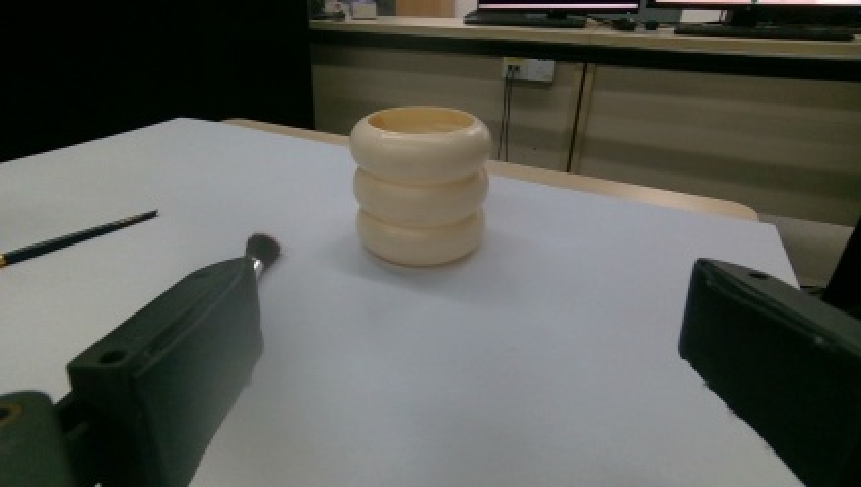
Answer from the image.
How wide is the cream ribbed holder where the fingers would close on it?
A. 7.0in
B. 12.7in
C. 2.1in
D. 3.8in
Answer: D
How far is the cream ribbed holder from where the picture was taken?
A. 7.1in
B. 18.9in
C. 11.6in
Answer: C
What's the depth to the thin dark paintbrush?
A. 21.3in
B. 9.4in
C. 14.2in
D. 6.3in
Answer: C
